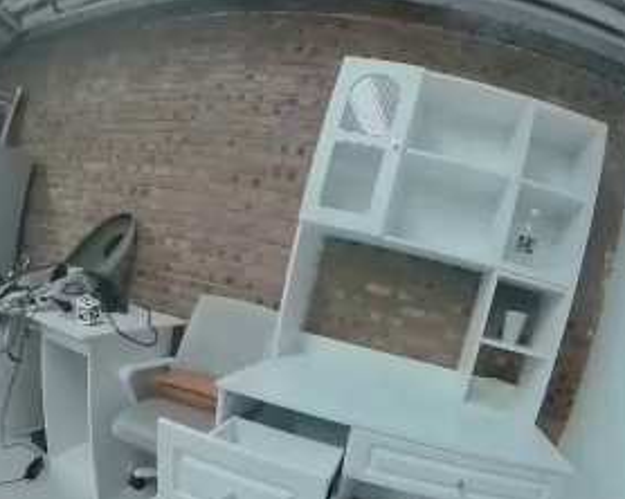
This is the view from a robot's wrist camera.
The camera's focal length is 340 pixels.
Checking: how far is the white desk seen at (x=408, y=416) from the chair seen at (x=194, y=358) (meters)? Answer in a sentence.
The estimated distance from the chair seen at (x=194, y=358) to the white desk seen at (x=408, y=416) is 1.03 m.
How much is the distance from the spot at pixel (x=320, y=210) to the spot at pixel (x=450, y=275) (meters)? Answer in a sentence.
The distance of the spot at pixel (x=320, y=210) from the spot at pixel (x=450, y=275) is about 0.61 m.
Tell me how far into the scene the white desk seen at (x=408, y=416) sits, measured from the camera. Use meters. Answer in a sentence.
From the viewpoint of this photo, the white desk seen at (x=408, y=416) is 0.83 m away.
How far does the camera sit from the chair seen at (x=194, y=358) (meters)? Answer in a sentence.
From the lens, the chair seen at (x=194, y=358) is about 1.50 m away.
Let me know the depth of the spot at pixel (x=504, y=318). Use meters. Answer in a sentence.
The spot at pixel (x=504, y=318) lies at roughly 1.20 m from the camera.
